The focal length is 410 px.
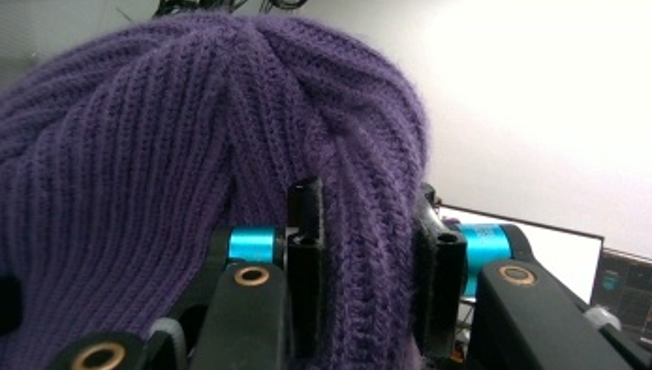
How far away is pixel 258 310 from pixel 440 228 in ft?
0.133

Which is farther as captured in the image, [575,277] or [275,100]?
[575,277]

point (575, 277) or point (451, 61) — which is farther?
point (451, 61)

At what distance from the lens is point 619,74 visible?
2.679m

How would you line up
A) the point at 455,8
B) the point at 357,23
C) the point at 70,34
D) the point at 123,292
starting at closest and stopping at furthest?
the point at 123,292, the point at 70,34, the point at 455,8, the point at 357,23

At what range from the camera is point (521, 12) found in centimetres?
301.3

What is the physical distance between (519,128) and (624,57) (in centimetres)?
74.1

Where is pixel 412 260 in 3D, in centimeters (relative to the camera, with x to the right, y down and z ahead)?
(1.7, 1.5, 8.3)

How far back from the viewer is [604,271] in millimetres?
1556

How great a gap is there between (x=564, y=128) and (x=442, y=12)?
4.261 ft

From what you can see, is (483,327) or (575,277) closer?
(483,327)

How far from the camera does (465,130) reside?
121.18 inches

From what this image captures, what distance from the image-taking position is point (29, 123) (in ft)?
0.448

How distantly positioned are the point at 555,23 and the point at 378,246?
11.246ft

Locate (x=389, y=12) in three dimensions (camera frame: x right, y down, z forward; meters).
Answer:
(0.534, -1.454, 3.486)

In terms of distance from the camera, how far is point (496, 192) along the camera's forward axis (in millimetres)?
2927

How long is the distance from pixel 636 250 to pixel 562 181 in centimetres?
58.3

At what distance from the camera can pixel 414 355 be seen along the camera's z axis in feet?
0.262

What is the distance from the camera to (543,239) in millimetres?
1540

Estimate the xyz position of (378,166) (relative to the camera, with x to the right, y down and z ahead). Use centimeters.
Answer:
(1.1, -0.4, 8.9)

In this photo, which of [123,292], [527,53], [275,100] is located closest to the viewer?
[275,100]

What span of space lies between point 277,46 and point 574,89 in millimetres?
3221

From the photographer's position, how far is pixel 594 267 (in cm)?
149.0
